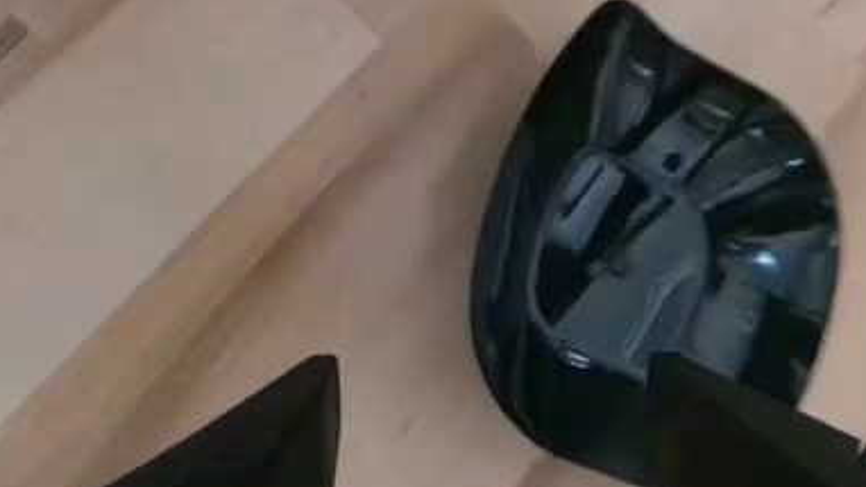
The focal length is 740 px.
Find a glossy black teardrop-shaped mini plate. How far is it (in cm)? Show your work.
Location: (654, 282)
Endpoints: (577, 463), (732, 76)
Apparent size = sqrt((732 - 577)^2 + (463 - 76)^2) = 417 px
Real size ≈ 8.4 cm
Distance from the camera = focal length * real size / apparent size = 740 * 8.4 / 417 = 14.9 cm
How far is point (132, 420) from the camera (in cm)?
14.9
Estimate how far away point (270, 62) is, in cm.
15.4
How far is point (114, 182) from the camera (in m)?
0.147
